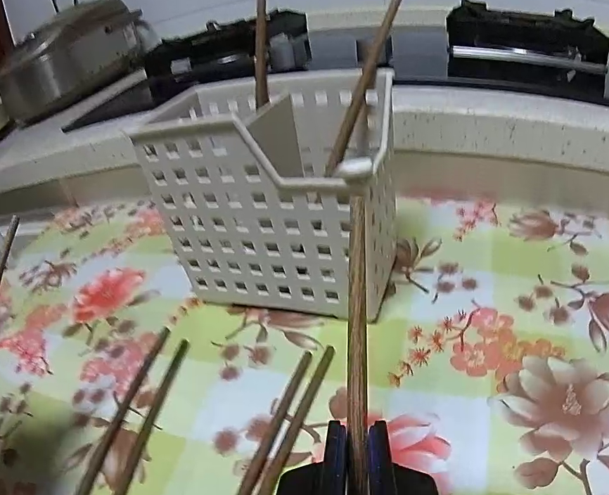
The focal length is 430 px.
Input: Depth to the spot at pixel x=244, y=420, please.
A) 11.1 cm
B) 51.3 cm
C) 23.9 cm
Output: C
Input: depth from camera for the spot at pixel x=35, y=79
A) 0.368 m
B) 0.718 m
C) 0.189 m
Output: B
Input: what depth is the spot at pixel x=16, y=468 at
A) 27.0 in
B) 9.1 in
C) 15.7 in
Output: B
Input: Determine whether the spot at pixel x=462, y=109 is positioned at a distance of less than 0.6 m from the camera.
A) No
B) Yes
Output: B
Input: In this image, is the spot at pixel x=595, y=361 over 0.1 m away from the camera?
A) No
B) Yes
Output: B
